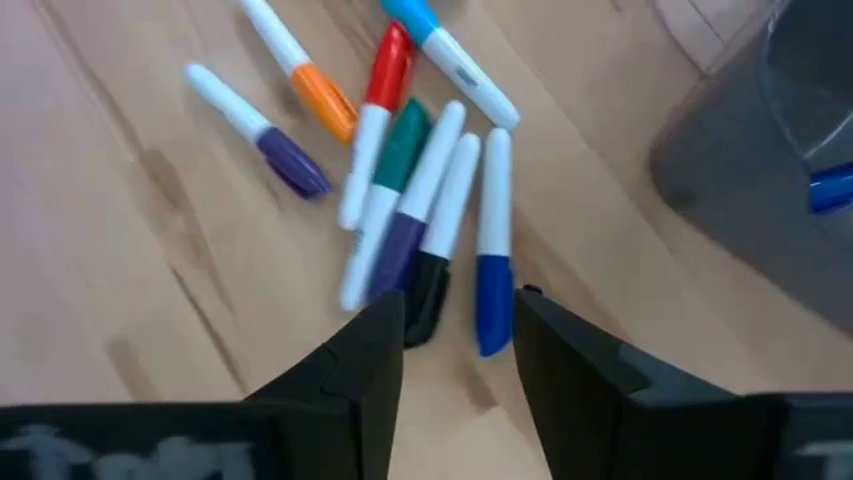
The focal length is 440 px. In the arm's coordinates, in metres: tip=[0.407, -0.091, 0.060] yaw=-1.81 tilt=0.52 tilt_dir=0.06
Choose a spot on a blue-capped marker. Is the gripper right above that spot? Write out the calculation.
Blue-capped marker: at (493, 274)
Going straight down, the gripper lands at: (476, 305)
Gap right in the picture ≈ 0.008 m
Gap up in the picture ≈ 0.011 m
Picture right, in the arm's axes = (cos(yaw), sin(yaw)) = (cos(-1.81), sin(-1.81)) = (-0.237, -0.972)
Picture up, in the arm's axes = (-sin(yaw), cos(yaw)) = (0.972, -0.237)
Move = gap right · picture right + gap up · picture up = 0.008 · (-0.237, -0.972) + 0.011 · (0.972, -0.237) = (0.009, -0.010) m
Goal = tip + move = (0.407, -0.091) + (0.009, -0.010) = (0.416, -0.101) m
Length of the move = √(0.009² + (-0.010)²) = 0.013 m
Lined up (within 0.02 m)? 0.013 < 0.02, so yes
